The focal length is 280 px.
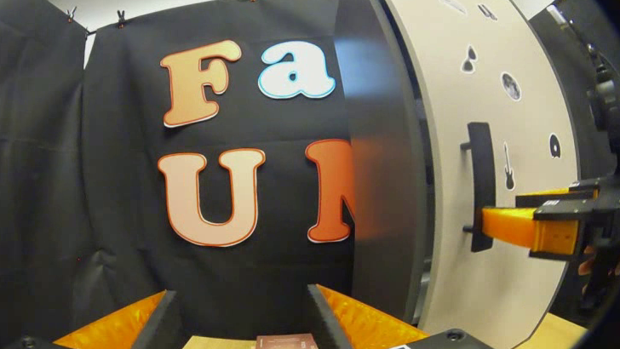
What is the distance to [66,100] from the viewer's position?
22.26 inches

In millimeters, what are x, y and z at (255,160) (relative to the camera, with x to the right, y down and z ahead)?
(-145, -43, 719)

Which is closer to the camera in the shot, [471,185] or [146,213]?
[471,185]

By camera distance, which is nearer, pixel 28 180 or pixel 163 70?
pixel 28 180

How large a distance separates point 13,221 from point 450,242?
86.7 cm

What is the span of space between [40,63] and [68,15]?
29.7 cm

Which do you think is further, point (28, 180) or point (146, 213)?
point (146, 213)

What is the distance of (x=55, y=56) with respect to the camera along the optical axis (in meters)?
0.492

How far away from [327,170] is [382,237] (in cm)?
31.1

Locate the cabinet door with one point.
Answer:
[494,116]

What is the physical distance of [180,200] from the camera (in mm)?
706

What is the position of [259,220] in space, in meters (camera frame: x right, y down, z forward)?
(-0.133, 0.140, 0.714)

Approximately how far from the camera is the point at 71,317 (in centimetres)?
44.5

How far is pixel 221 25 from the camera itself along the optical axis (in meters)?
0.792

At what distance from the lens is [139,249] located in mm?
699

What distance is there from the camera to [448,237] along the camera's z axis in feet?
0.985

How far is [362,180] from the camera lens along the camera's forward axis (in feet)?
1.883

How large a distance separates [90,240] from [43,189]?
0.250m
